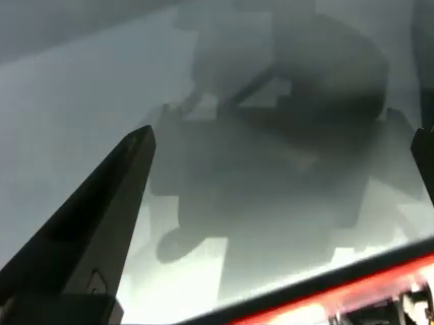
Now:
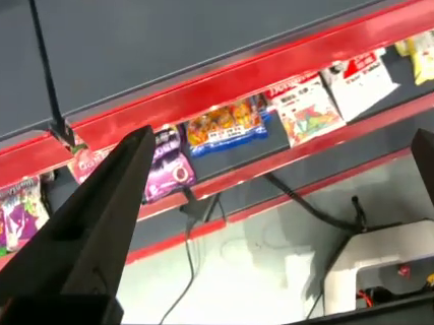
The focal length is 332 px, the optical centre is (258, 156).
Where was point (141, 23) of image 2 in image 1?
out of view
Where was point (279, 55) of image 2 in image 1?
out of view
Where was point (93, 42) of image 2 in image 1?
out of view
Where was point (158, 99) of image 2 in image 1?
out of view
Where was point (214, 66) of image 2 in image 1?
out of view
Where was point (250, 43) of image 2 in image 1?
out of view
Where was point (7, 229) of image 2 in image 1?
out of view
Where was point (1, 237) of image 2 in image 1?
out of view
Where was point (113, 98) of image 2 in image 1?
out of view
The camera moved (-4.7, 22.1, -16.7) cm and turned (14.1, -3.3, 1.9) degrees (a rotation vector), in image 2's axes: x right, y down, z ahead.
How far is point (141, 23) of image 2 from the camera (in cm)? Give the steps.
Match in image 1: out of view, so can't triangulate
Estimated depth ≈ 30.9 cm
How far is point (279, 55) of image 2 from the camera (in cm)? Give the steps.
Match in image 1: out of view, so can't triangulate
Estimated depth ≈ 29.5 cm
